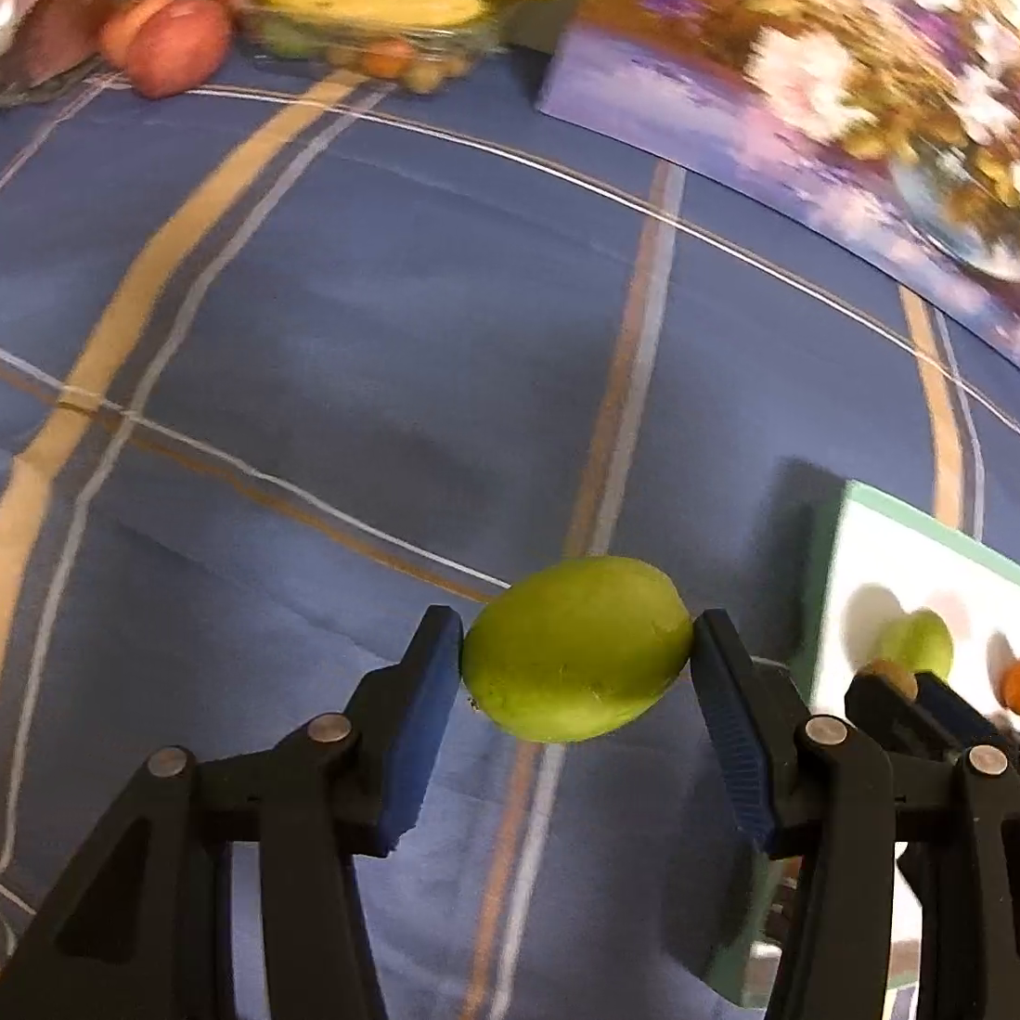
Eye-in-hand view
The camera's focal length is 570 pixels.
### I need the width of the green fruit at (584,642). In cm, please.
about 5.0 centimeters

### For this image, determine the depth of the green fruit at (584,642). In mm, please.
about 111 millimeters

